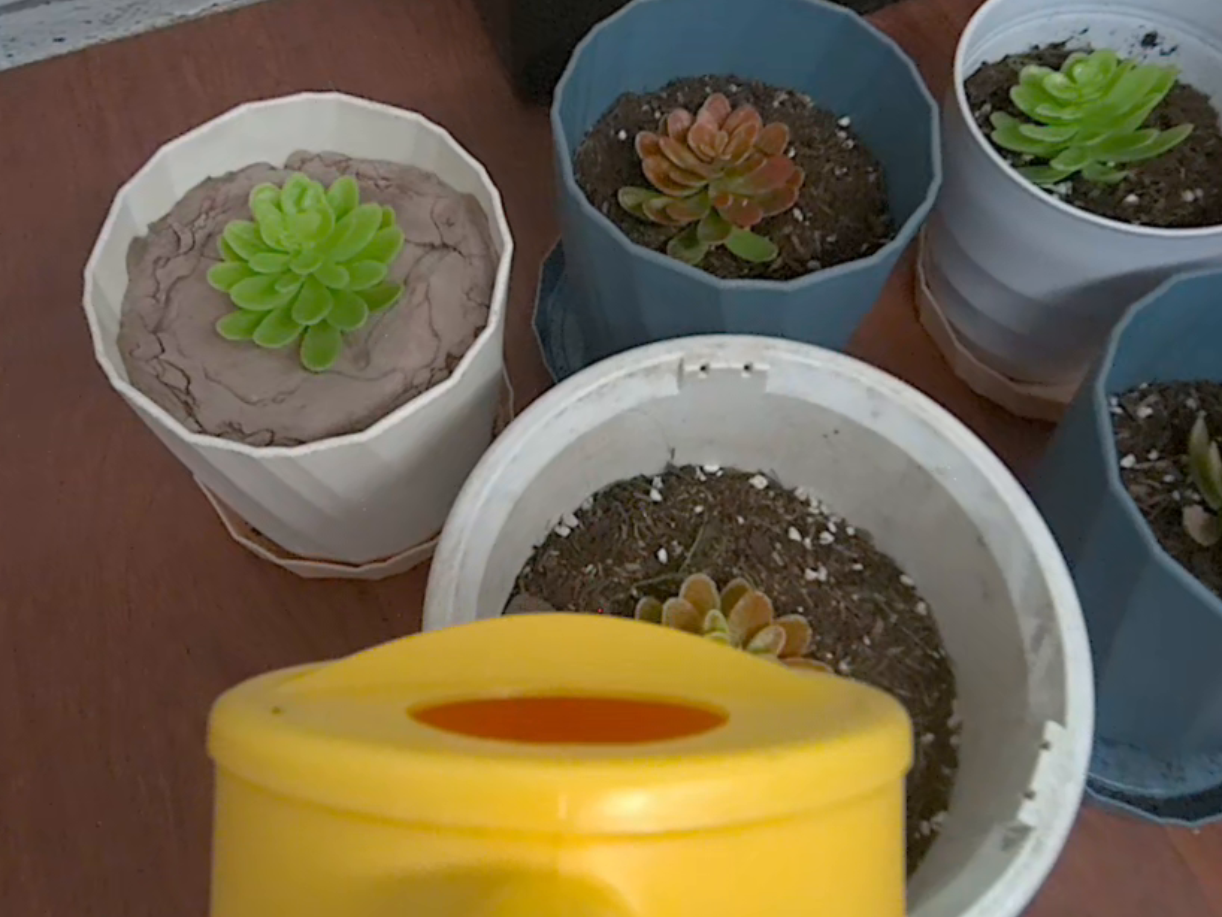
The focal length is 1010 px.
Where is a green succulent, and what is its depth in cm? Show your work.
Pixel: (302, 260)
Opposite edges: (224, 231), (396, 300)
Apparent size = sqrt((396 - 224)^2 + (300 - 231)^2) = 185 px
Real size: about 6.0 cm
Distance from the camera = focal length * real size / apparent size = 1010 * 6.0 / 185 = 32.8 cm
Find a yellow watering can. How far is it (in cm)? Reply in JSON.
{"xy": [560, 914], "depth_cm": 7.4}
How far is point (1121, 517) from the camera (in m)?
0.29
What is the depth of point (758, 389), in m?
0.30
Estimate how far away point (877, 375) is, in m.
0.29
